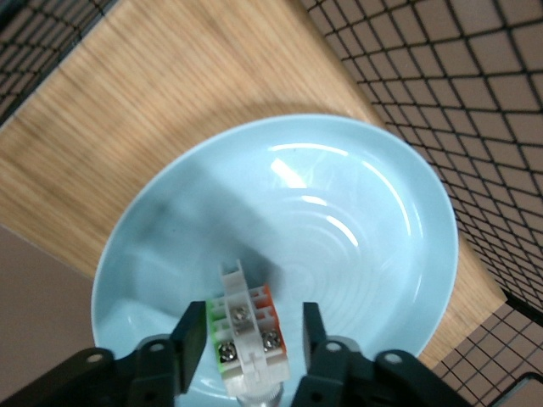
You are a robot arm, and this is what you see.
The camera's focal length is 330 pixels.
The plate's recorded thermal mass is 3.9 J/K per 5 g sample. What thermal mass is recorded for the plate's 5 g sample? 3.9 J/K
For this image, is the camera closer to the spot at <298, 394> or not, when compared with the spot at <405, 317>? Yes
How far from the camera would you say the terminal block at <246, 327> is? Judging by eye, the terminal block at <246, 327> is 143 millimeters from the camera.
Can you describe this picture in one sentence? A black two-fingered gripper is around a small white, green and orange part with screws, over a light blue plate on a wooden surface with black wire mesh nearby.
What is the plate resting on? The plate is resting on a wooden surface.
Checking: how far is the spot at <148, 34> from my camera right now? Along the camera's viewing axis, the spot at <148, 34> is 127 millimeters out.
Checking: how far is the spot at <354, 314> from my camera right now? In camera coordinates, the spot at <354, 314> has a depth of 197 millimeters.
